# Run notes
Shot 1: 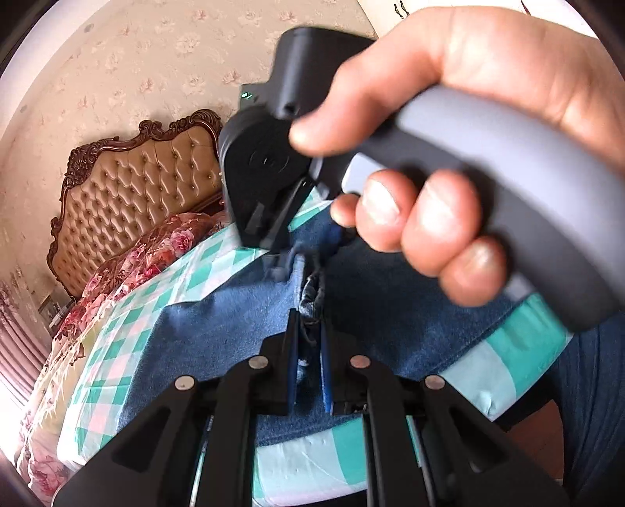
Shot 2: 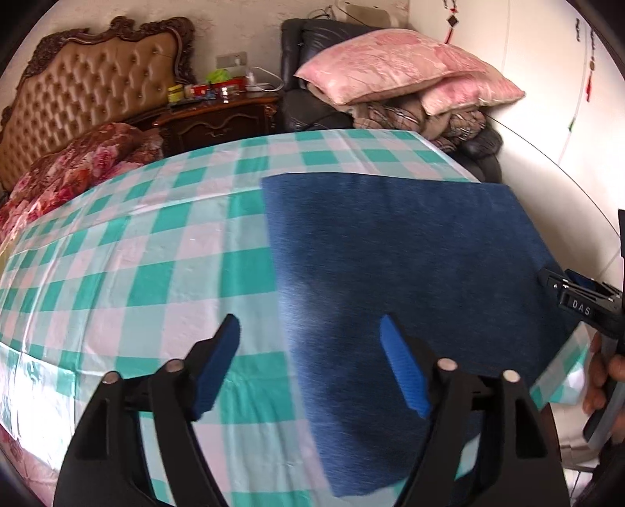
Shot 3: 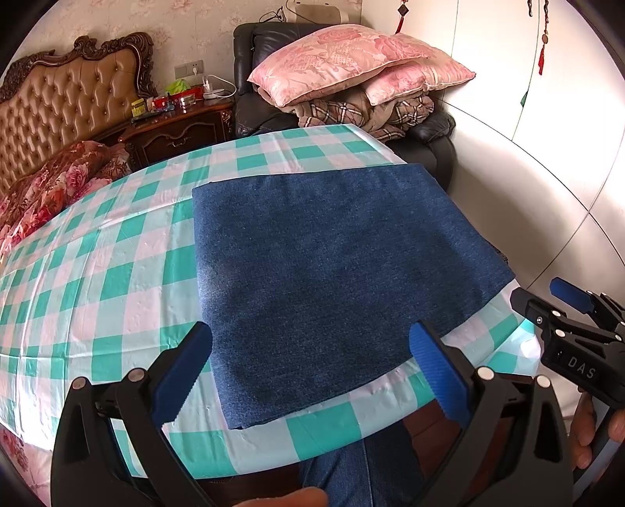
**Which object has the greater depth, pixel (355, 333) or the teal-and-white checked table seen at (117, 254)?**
teal-and-white checked table seen at (117, 254)

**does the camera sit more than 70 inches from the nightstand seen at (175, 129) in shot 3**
no

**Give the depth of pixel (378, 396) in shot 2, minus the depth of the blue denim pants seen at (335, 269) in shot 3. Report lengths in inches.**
-4.0

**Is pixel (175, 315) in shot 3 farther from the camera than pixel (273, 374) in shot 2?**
yes

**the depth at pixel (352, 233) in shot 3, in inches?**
9.7

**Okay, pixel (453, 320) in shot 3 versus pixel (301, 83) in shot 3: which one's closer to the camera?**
pixel (453, 320) in shot 3

